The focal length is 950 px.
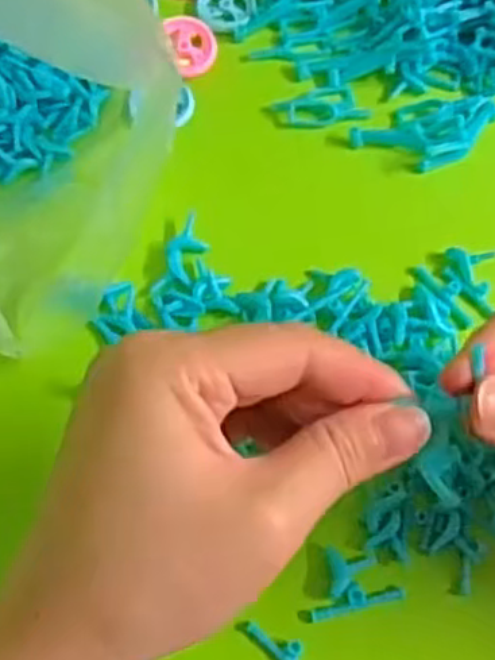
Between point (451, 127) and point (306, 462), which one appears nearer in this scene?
point (306, 462)

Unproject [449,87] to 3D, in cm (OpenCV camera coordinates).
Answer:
(9.3, -11.2, 42.9)

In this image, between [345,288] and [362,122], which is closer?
[345,288]

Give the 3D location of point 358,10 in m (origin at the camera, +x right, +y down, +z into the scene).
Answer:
(0.052, -0.151, 0.438)

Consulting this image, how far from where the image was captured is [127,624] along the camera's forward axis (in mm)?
236

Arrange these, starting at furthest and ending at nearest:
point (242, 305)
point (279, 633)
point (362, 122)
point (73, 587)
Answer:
point (362, 122)
point (242, 305)
point (279, 633)
point (73, 587)

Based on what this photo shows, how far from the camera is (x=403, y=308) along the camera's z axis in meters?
0.376

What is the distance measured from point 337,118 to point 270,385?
0.648 feet

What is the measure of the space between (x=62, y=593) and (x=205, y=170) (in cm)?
21.9

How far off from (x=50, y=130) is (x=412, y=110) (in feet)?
0.529

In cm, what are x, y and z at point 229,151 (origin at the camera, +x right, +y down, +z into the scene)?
(-0.8, -7.9, 41.6)

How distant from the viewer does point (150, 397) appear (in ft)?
0.813

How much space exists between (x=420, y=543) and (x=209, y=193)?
0.169 meters

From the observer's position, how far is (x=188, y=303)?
14.87 inches

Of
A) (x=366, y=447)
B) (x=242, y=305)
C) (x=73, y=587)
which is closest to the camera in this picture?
(x=73, y=587)

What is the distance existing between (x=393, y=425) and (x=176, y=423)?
63 mm

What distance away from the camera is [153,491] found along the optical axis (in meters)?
0.242

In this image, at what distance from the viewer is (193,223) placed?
39.7 centimetres

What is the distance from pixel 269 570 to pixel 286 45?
275mm

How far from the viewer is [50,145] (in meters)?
0.412

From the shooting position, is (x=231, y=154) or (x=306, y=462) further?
(x=231, y=154)

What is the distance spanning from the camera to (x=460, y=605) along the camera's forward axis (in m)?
0.335

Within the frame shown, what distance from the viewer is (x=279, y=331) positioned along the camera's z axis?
263 mm
